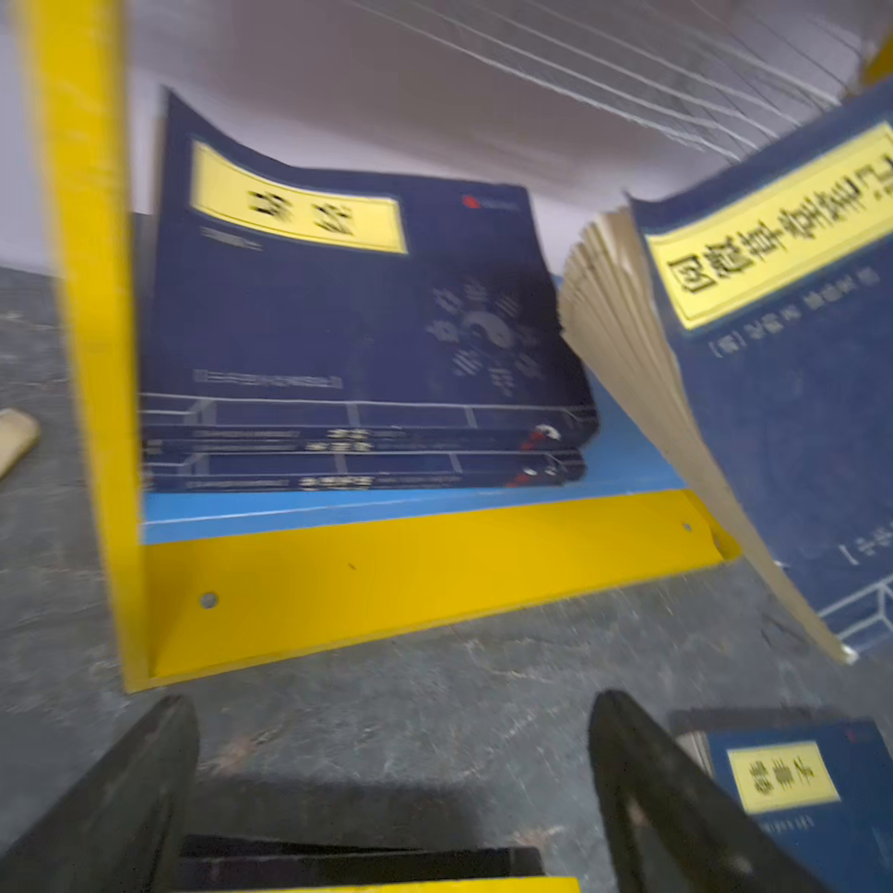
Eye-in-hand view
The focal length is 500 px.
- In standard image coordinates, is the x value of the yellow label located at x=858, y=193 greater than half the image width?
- yes
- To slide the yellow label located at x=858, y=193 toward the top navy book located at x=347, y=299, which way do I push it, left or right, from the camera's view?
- left
